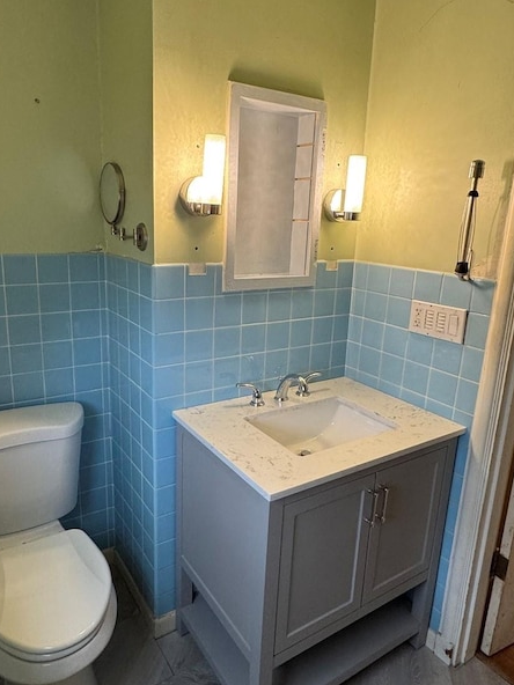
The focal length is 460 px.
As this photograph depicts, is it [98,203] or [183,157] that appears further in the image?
[98,203]

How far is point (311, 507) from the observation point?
4.05ft

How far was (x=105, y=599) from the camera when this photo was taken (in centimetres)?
130

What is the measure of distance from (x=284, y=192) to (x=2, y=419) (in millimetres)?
1279

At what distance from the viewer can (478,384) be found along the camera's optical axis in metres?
1.48

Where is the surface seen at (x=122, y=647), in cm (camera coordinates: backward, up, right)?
(-166, -110, -49)

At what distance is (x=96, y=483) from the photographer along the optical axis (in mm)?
1924

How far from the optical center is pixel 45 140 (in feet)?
5.14

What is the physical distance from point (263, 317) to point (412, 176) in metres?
0.71

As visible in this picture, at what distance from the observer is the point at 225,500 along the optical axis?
4.39ft

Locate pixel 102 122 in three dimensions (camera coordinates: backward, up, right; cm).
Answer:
(-164, 80, -56)

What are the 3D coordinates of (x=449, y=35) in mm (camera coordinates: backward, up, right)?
(-1438, 961, 600)

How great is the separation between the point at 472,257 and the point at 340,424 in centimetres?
73

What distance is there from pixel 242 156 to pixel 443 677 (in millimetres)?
1936

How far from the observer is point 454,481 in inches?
62.5

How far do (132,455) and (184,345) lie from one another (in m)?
0.53

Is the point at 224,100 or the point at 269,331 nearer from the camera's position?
the point at 224,100

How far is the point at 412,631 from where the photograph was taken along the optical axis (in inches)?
65.3

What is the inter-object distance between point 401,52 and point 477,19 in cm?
28

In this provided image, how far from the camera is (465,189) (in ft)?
4.80
